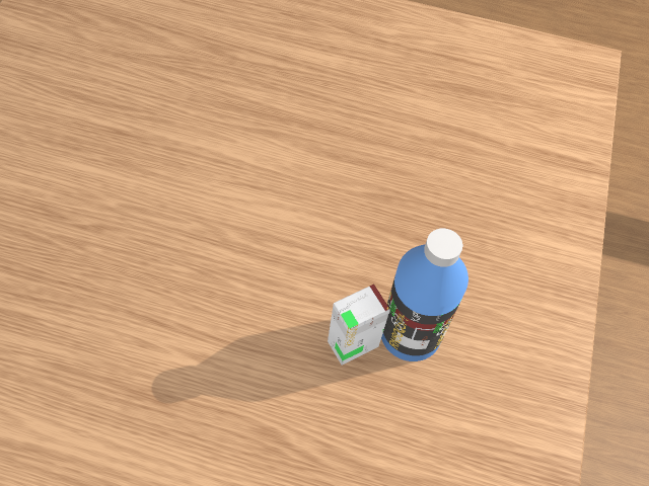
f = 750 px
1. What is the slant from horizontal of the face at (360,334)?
90°
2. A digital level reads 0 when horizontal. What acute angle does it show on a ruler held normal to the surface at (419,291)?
28°
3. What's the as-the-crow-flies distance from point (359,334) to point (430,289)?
96 mm
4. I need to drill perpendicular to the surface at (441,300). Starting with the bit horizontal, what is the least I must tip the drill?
28°
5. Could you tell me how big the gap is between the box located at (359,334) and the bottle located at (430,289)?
6 mm
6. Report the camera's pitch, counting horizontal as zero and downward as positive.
59°
